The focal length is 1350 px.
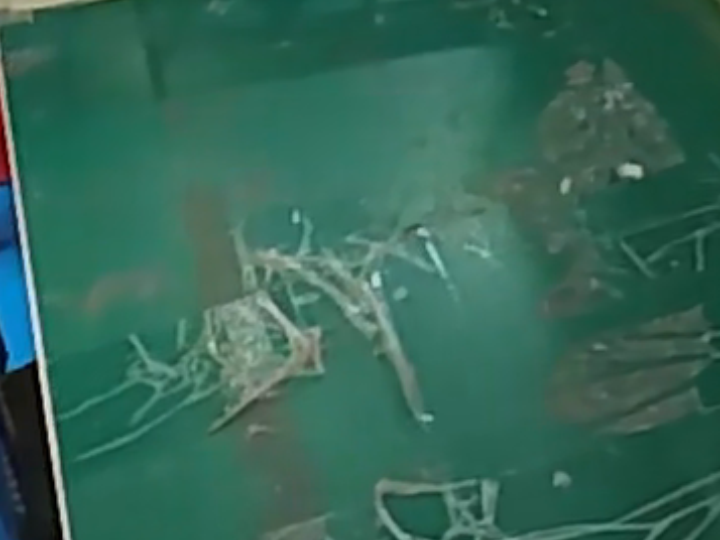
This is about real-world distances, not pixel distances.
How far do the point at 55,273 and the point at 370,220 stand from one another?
0.368 feet

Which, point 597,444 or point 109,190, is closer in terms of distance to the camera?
point 597,444

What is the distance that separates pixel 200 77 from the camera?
55.4 cm

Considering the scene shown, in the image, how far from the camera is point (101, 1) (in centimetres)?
59.4

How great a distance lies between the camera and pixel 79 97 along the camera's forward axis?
0.552 m

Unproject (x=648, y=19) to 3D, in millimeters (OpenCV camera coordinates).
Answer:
(120, -105, 550)

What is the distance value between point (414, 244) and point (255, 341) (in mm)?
68

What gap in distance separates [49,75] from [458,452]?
0.826 ft

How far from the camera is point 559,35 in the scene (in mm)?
550

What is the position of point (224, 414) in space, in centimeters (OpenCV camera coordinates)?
(-4.3, 4.6, 43.8)

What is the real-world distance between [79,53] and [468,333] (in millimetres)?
222

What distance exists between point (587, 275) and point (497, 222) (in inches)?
1.60

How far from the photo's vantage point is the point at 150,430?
437 millimetres

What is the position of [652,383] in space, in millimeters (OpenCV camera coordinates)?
(94, 37, 431)

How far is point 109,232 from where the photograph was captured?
19.56 inches

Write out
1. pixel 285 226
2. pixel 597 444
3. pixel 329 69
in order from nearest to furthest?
1. pixel 597 444
2. pixel 285 226
3. pixel 329 69

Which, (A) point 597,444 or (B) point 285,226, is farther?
(B) point 285,226

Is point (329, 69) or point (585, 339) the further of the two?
point (329, 69)

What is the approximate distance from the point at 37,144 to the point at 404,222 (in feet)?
0.501

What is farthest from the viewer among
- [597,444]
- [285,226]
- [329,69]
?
[329,69]

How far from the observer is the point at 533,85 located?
529 millimetres

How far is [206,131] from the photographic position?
20.86 inches

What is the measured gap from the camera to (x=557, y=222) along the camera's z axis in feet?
1.579
